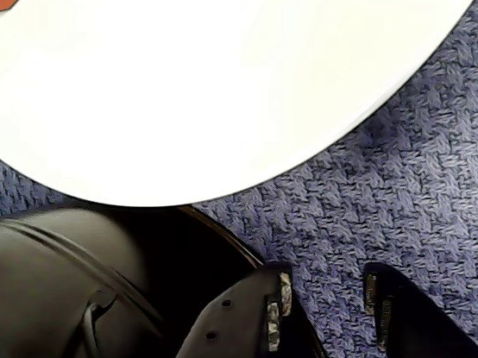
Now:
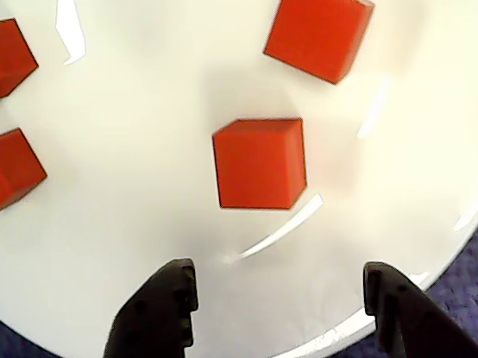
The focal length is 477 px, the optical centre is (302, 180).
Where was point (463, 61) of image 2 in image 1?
out of view
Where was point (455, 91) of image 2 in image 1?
out of view
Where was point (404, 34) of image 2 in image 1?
out of view
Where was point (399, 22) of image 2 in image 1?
out of view
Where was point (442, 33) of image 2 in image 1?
out of view
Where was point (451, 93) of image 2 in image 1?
out of view
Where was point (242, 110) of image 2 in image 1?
out of view
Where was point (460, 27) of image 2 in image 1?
out of view
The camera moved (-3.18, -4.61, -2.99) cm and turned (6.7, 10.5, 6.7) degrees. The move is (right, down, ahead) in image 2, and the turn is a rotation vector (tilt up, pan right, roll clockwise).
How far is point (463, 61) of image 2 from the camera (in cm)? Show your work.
Match in image 1: out of view, so can't triangulate
Depth by eye ~ 13.6 cm
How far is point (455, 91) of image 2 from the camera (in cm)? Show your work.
Match in image 1: out of view, so can't triangulate
Depth by eye ~ 13.9 cm
